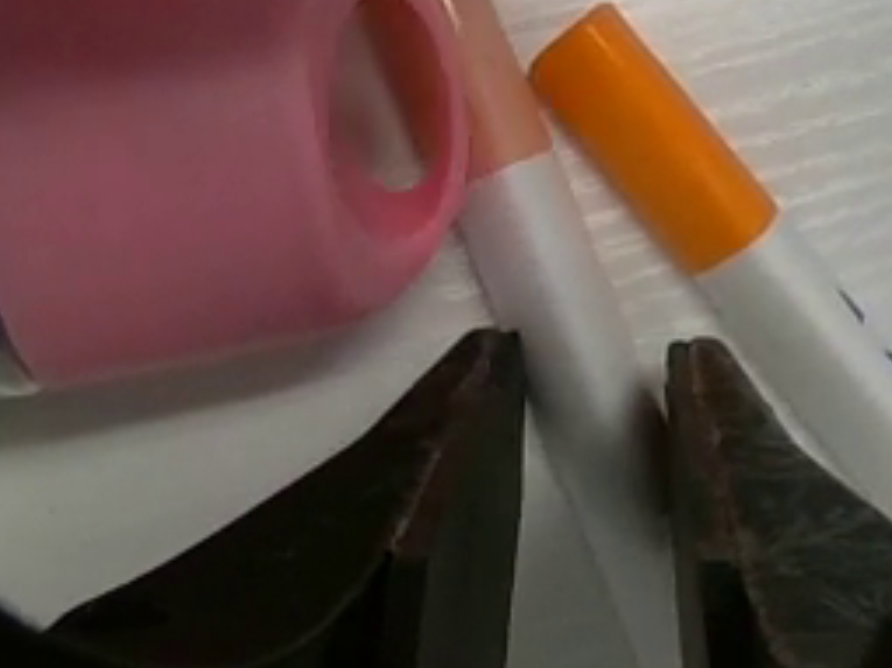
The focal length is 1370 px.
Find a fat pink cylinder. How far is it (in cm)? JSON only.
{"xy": [183, 141], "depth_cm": 10.8}
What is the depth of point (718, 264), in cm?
15.3
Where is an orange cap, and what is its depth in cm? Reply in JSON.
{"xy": [725, 236], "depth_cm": 15.2}
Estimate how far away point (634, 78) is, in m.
0.149
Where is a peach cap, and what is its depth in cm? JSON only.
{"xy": [498, 96], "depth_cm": 14.7}
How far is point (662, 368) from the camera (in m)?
0.155
